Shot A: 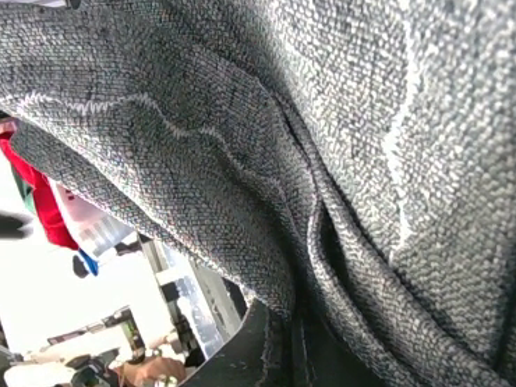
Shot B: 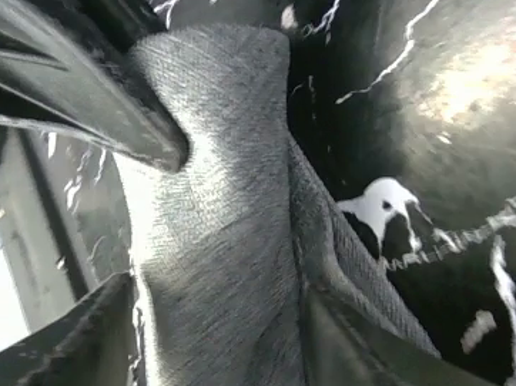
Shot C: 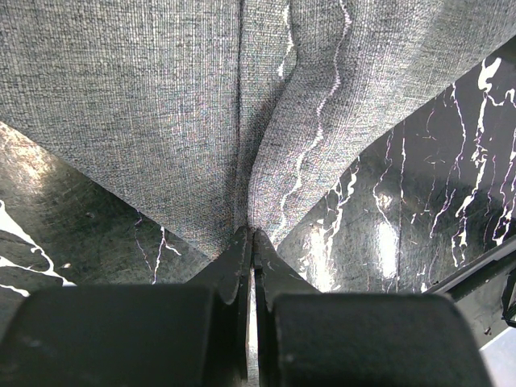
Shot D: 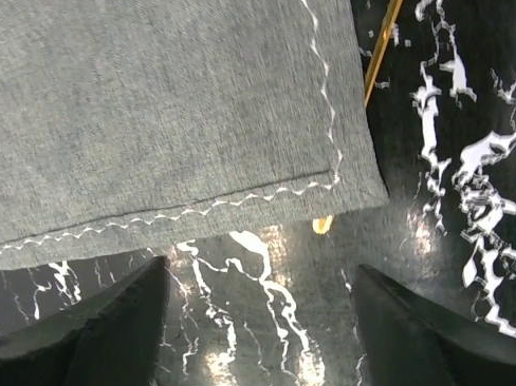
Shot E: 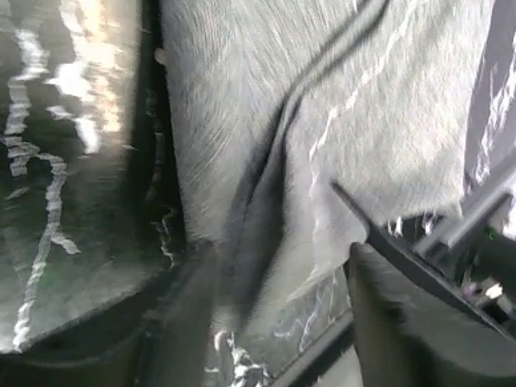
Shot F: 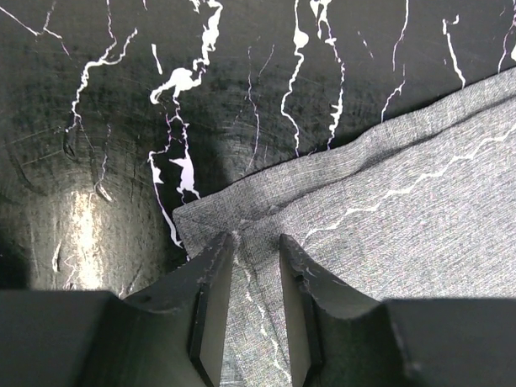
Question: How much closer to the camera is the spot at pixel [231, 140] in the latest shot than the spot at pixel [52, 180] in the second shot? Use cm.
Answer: 17.9 cm

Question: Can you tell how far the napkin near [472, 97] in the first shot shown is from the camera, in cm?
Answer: About 5.3 cm

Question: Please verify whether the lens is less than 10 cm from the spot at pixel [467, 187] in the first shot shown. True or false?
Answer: True

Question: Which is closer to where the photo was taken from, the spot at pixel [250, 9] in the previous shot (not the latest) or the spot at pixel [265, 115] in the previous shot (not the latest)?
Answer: The spot at pixel [250, 9] in the previous shot (not the latest)

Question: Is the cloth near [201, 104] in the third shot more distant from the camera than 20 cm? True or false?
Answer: False

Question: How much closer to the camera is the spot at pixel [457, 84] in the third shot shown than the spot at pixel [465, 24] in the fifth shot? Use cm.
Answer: 5.6 cm

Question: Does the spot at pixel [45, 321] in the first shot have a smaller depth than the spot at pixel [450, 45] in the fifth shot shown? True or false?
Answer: False

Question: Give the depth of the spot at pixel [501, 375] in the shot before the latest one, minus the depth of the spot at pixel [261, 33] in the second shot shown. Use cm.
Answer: -8.5 cm

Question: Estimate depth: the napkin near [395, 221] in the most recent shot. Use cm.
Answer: About 17.2 cm

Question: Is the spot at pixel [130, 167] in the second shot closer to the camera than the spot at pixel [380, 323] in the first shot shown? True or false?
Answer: False

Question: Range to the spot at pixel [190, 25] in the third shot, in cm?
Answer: About 11.6 cm

